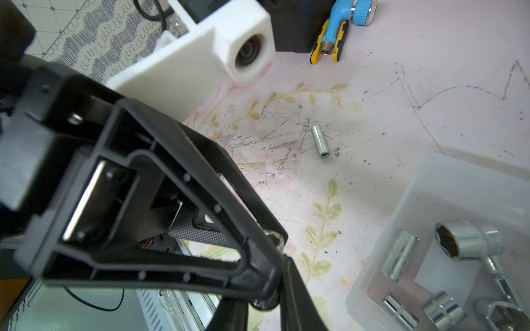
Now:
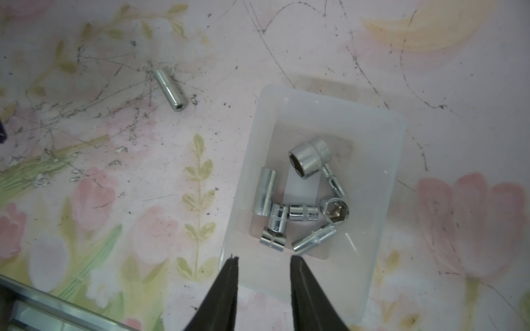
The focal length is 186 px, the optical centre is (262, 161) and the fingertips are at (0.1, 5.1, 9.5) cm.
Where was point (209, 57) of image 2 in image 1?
[358, 122]
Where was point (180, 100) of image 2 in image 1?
[326, 150]
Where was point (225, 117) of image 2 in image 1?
[362, 171]
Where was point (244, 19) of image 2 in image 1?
[400, 97]
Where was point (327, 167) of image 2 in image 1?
[495, 260]
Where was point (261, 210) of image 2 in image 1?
[390, 272]
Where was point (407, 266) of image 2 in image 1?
out of view
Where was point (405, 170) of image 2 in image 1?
out of view
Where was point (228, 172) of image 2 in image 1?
[355, 222]
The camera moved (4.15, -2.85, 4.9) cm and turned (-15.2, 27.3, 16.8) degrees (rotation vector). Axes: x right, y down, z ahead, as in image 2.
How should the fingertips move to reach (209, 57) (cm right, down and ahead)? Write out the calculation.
Match in image 1: (358, 122)
Lens distortion: small
With the camera's turn undone = (358, 122) rotated by (15.2, -27.3, -16.8) degrees = (245, 59)
Parallax in x = 245 - 209 = 36 px
Pixels from centre = 245 - 262 = -17 px
Depth = (focal length * move right - pixels from centre * move ahead) / parallax = (186 * 4.15 - (-17) * 4.9) / 36 = (771.9 - (-83.3)) / 36 = 855.2 / 36 = 23.8 cm
Right of the camera ~ -6.8 cm
Down from the camera ~ -12.5 cm
From the fingertips = (right, down, depth) - fingertips = (-6.8, -12.5, 23.8) - (0.1, 5.1, 9.5) = (-6.9, -17.6, 14.3) cm
Would the fingertips close on that exact spot? no
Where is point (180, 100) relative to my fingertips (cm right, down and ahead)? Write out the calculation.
Match in image 1: (326, 150)
Lens distortion: small
With the camera's turn undone = (326, 150) rotated by (15.2, -27.3, -16.8) degrees = (223, 94)
Parallax in x = 223 - 180 = 43 px
Pixels from centre = 223 - 262 = -39 px
Depth = (focal length * move right - pixels from centre * move ahead) / parallax = (186 * 4.15 - (-39) * 4.9) / 43 = (771.9 - (-191.1)) / 43 = 963 / 43 = 22.4 cm
Right of the camera ~ -9.8 cm
Down from the camera ~ -6.9 cm
From the fingertips = (right, down, depth) - fingertips = (-9.8, -6.9, 22.4) - (0.1, 5.1, 9.5) = (-9.9, -12.0, 12.9) cm
Would the fingertips close on that exact spot? no
